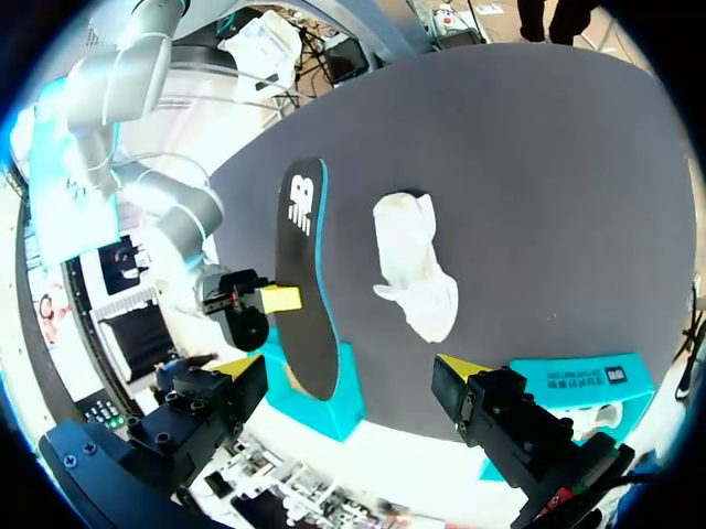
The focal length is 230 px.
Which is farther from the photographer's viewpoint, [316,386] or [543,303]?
[543,303]

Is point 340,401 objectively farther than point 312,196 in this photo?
Yes

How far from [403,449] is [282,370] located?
2045 mm

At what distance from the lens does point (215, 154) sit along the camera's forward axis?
2068 millimetres

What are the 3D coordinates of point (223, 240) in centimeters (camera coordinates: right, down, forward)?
(-52.5, -12.1, 85.6)

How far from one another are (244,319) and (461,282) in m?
0.376

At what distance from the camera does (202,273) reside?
317 mm

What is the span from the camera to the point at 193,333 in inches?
171.94

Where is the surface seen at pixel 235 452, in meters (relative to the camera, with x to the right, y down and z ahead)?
(-3.114, 4.929, 4.272)

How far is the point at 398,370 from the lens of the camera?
0.546 meters

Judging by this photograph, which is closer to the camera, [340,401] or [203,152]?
[340,401]

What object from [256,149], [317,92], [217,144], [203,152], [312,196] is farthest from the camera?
[203,152]

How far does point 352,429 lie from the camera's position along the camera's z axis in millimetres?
598

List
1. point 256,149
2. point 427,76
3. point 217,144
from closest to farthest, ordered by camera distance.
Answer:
1. point 427,76
2. point 256,149
3. point 217,144

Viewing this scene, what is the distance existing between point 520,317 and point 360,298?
1.183ft

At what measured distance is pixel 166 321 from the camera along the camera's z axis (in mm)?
5850

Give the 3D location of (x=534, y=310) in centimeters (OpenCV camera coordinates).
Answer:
(34.6, 7.6, 33.5)

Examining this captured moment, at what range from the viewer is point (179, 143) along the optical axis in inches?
105.33

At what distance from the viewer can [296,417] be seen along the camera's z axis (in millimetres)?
693

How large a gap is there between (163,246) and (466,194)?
1.756 ft

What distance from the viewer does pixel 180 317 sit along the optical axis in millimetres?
4702

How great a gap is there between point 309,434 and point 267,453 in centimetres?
306.8

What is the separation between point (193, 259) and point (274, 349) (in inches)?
15.03
